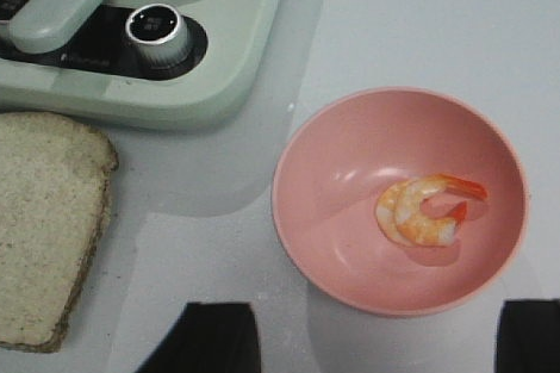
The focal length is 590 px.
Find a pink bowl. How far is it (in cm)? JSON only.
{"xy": [380, 137], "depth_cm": 35.3}
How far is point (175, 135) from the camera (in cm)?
39.4
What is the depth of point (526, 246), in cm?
35.6
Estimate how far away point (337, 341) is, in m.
0.331
